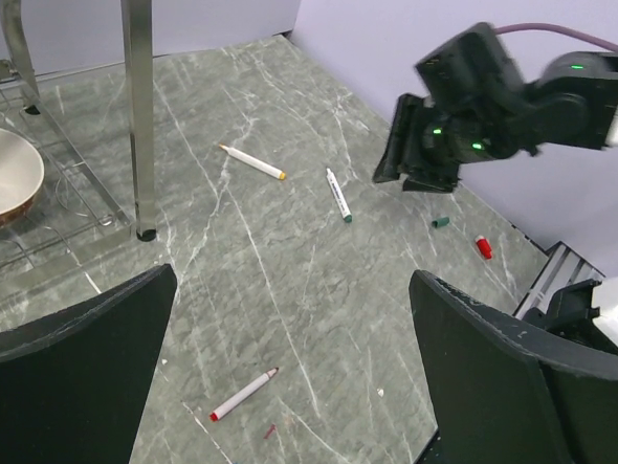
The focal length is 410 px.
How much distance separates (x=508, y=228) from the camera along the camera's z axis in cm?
72.5

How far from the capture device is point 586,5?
1.856 ft

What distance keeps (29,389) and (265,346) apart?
40.8 cm

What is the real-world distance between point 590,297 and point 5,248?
0.65 m

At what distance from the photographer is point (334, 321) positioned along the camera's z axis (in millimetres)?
514

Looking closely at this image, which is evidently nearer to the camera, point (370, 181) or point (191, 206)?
point (191, 206)

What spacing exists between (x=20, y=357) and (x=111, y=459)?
0.05 metres

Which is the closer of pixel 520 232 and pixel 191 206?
pixel 191 206

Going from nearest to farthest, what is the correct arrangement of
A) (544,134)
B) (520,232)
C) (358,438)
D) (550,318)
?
(544,134) → (358,438) → (550,318) → (520,232)

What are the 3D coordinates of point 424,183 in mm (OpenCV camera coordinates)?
(135, -56, 480)

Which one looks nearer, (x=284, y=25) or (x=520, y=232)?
(x=520, y=232)

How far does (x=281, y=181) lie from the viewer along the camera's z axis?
2.057ft

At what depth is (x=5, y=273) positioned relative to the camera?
43.0 cm

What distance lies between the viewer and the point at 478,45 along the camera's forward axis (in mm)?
337

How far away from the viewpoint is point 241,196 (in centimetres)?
58.7

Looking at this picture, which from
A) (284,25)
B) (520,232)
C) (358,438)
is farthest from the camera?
(284,25)

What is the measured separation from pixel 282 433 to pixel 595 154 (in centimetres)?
62.2

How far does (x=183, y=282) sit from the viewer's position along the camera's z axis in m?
0.48

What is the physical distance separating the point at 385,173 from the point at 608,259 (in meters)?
0.49

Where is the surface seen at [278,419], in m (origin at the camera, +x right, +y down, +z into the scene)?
(-0.032, 0.195, 0.426)

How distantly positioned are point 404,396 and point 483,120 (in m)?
0.32

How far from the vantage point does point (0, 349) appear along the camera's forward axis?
0.240 feet

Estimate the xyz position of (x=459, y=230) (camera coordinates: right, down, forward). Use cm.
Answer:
(25.0, -0.2, 68.2)
